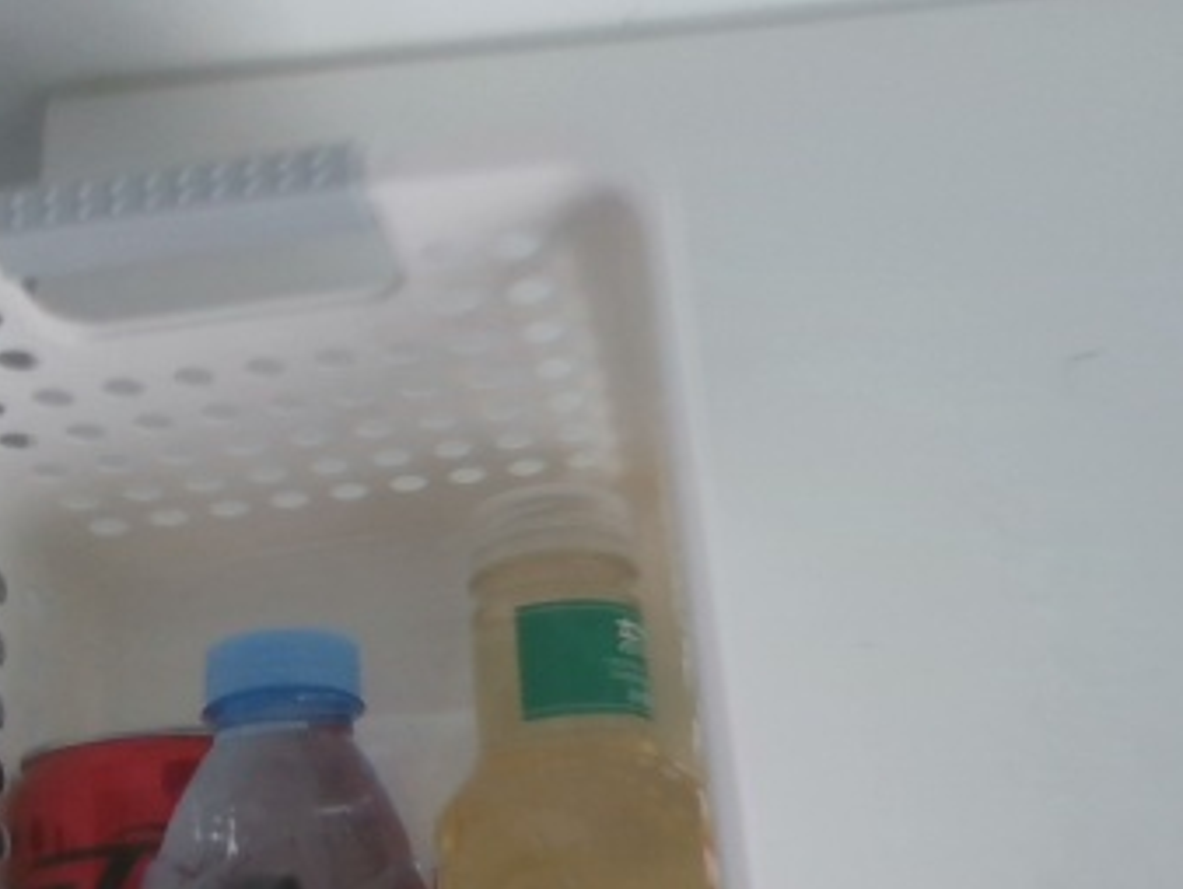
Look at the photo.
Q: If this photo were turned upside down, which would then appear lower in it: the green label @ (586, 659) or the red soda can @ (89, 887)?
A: The green label
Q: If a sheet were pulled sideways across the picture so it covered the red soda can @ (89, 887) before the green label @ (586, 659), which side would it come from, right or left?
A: Left
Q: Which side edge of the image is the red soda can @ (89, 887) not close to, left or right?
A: Right
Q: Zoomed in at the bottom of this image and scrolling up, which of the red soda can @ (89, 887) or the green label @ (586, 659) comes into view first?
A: The red soda can
